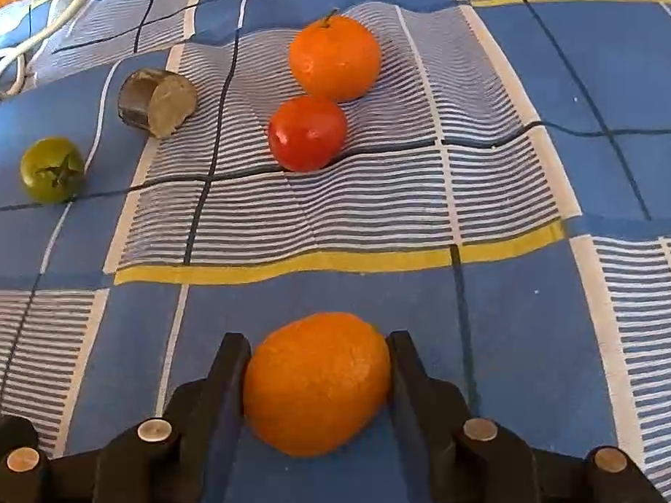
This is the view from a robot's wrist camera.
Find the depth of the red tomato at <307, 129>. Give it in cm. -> The camera is 15.9 centimeters from the red tomato at <307, 129>.
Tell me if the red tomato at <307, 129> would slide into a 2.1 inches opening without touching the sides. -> yes
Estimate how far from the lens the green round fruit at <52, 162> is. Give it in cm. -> That's 18.0 centimeters.
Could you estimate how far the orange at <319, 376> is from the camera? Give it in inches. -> About 3.8 inches from the camera.
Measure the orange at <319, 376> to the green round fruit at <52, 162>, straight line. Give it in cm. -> roughly 16.1 centimeters
